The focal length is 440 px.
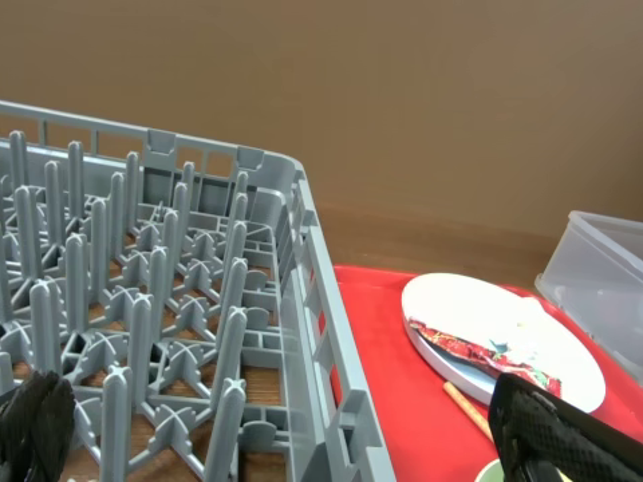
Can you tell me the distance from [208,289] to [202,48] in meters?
0.316

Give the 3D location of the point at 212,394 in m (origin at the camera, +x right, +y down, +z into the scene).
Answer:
(-0.069, 0.097, 0.268)

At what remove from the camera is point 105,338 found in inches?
10.54

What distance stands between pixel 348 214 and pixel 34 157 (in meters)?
0.393

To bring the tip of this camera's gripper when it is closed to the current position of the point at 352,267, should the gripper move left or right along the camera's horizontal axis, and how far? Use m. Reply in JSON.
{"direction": "right", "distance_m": 0.042}

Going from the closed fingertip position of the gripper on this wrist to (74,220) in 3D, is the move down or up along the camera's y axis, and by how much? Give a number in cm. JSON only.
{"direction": "up", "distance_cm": 5.4}

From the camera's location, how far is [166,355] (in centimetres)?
29.5

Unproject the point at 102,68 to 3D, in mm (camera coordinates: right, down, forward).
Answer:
(-267, -210, 505)

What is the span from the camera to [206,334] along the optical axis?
1.065 ft

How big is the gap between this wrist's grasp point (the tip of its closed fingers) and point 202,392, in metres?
0.209

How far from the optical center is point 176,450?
0.244 meters

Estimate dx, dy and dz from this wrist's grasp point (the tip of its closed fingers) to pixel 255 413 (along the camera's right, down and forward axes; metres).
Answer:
(-0.034, 0.078, 0.185)

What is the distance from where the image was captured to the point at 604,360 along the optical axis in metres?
0.450

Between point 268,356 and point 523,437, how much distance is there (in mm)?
258

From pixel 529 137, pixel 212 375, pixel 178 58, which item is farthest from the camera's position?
pixel 529 137

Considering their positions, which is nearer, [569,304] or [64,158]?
[64,158]

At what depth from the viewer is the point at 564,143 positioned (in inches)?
26.66

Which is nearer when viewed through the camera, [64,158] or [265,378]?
[265,378]

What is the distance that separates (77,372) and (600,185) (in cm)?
77.6

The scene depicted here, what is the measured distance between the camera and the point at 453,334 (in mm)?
413

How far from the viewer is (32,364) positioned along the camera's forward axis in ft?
0.846

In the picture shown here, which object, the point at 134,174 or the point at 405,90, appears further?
the point at 405,90

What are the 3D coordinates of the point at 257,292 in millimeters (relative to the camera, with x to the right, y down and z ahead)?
(-57, 46, 383)

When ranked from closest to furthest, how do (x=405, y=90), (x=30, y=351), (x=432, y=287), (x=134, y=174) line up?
(x=30, y=351), (x=134, y=174), (x=432, y=287), (x=405, y=90)

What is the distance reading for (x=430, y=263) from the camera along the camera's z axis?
56.2 centimetres

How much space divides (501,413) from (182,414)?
199mm

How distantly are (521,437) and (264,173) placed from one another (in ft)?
1.342
